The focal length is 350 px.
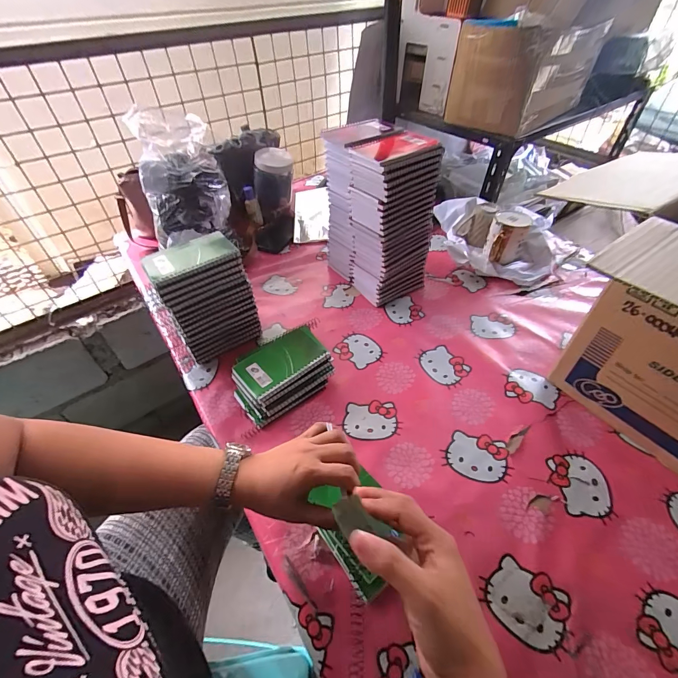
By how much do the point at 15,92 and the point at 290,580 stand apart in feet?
3.247

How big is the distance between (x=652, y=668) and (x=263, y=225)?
974 millimetres

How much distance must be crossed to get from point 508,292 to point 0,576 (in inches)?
31.61

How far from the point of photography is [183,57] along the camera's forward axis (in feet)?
2.628

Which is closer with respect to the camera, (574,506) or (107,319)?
(574,506)

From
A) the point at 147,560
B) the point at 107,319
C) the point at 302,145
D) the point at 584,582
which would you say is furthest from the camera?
the point at 302,145

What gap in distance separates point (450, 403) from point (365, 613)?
305 mm

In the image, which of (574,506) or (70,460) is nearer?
(70,460)

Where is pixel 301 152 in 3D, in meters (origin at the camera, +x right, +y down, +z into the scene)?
(-0.121, -0.597, 1.123)

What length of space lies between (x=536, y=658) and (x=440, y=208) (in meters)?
0.897

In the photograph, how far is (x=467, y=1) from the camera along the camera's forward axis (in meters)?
0.941

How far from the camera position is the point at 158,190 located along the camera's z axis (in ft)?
2.351

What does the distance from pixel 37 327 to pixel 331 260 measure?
819mm

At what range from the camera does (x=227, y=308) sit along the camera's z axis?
0.591 metres

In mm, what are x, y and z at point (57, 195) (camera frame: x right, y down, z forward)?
(-654, -334, 818)

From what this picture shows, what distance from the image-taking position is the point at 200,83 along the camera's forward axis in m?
0.858

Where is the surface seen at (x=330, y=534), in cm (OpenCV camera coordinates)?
(-1.0, 22.9, 41.1)

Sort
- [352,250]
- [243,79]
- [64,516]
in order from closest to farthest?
[64,516] → [352,250] → [243,79]

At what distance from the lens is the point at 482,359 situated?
0.620 m

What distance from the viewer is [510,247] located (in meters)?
0.776

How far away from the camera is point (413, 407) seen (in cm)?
55.6

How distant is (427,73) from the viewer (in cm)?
104.0

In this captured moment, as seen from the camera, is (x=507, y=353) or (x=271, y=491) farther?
(x=507, y=353)
